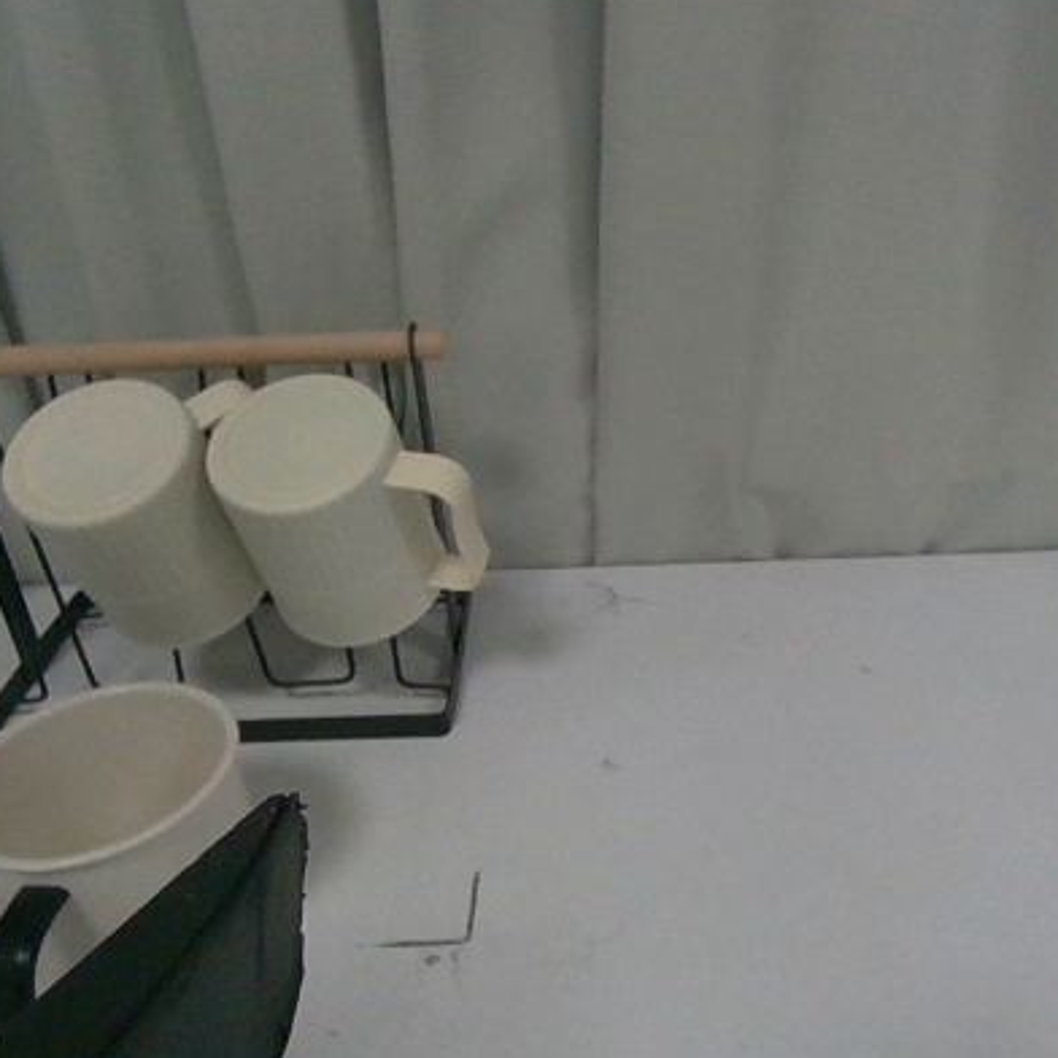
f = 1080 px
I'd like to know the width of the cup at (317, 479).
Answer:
It measures about 8.5 cm.
